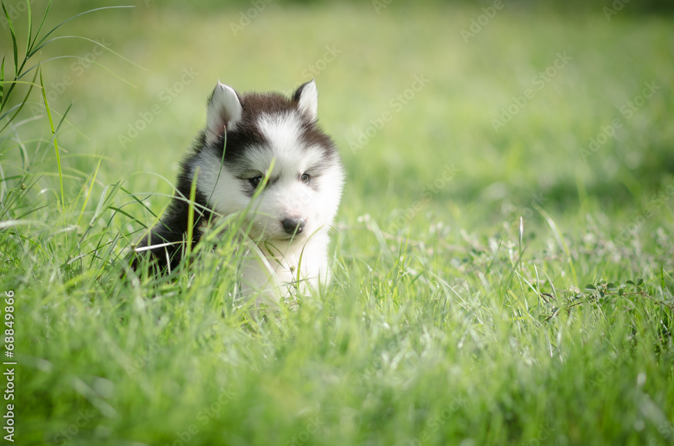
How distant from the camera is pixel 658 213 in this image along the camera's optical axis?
5.13 m

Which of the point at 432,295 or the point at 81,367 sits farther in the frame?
the point at 432,295

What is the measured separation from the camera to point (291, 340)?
2.10m

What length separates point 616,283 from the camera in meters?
2.75

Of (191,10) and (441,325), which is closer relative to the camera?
(441,325)

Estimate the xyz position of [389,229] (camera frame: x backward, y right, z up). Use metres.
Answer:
(-4.20, 0.48, -0.06)

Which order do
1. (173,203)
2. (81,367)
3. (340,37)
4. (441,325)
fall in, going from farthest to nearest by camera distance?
(340,37) > (173,203) > (441,325) > (81,367)

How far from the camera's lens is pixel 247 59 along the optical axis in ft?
41.5

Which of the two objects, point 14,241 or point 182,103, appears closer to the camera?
point 14,241

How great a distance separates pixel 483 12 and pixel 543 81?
6446 millimetres

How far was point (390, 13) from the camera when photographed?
16.1 m

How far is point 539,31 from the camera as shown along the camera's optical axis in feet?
48.5

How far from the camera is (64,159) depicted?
19.0 ft

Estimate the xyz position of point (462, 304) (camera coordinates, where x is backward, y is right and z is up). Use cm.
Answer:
(-260, 71, -46)

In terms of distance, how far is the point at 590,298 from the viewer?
8.62 ft

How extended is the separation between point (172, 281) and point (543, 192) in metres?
5.26

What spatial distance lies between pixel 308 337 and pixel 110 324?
842 millimetres

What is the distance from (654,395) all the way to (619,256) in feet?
6.88

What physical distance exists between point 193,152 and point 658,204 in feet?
16.1

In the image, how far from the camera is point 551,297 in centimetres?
270

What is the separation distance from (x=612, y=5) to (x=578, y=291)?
19063 millimetres

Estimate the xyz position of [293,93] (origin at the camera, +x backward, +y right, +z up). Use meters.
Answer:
(-3.12, -0.29, 0.87)

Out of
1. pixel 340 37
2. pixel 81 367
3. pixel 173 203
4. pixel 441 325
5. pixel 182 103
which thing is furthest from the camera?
pixel 340 37
